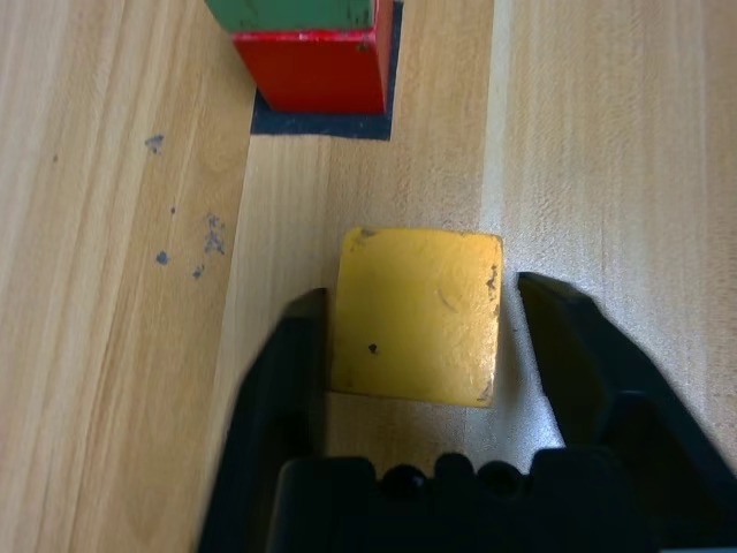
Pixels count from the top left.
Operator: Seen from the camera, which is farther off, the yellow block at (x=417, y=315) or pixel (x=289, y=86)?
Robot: pixel (x=289, y=86)
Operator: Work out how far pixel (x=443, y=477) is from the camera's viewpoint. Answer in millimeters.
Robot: ~63 millimeters
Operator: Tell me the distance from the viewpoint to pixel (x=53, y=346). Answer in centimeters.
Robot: ~15.4 centimeters
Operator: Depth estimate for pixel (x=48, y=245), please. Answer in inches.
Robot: ~6.3 inches
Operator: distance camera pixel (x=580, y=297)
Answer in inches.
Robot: ~4.0 inches
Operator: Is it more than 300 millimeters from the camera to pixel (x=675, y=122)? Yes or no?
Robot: no
